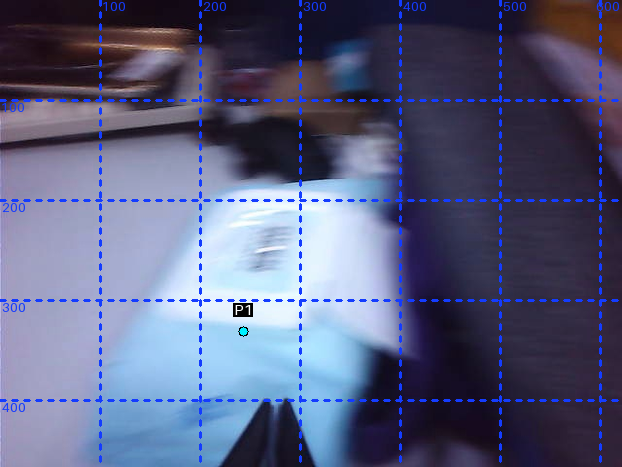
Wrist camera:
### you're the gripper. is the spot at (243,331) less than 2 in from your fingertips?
No

